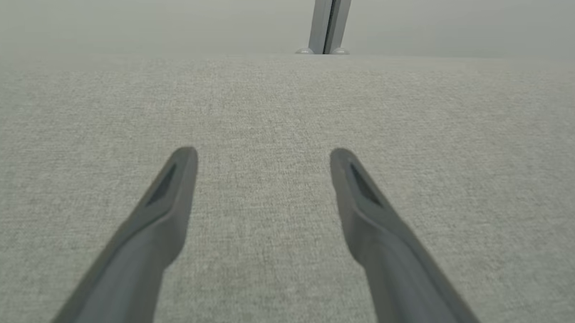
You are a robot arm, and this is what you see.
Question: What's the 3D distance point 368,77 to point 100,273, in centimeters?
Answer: around 25.8cm

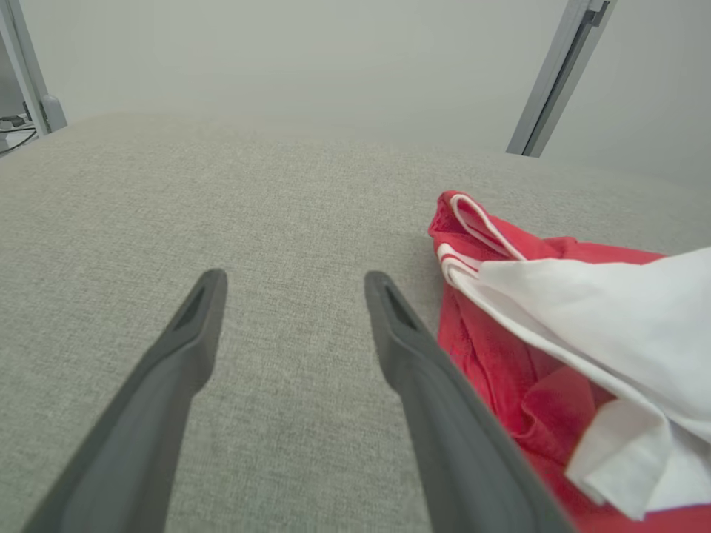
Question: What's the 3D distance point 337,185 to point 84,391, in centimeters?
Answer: around 21.8cm

